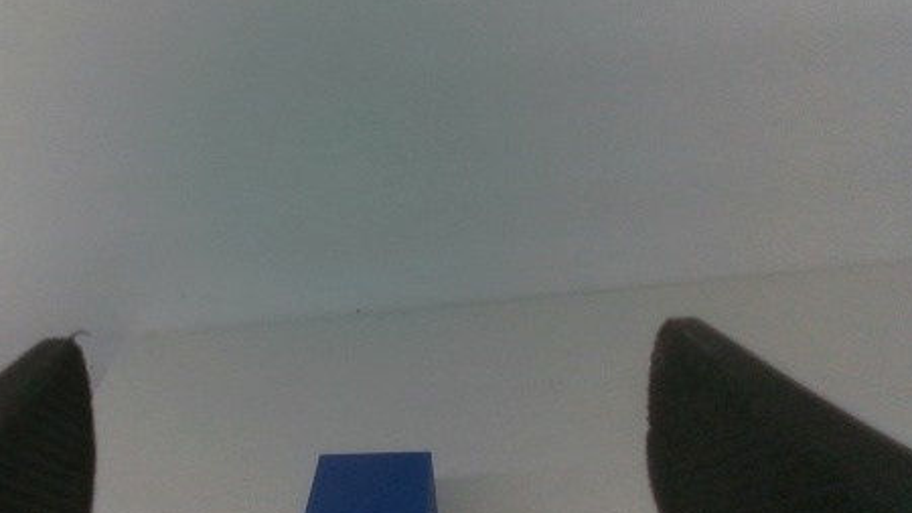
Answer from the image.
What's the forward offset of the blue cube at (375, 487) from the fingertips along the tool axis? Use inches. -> Roughly 8.2 inches.
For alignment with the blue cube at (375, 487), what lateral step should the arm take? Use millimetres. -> 11 millimetres to the right.
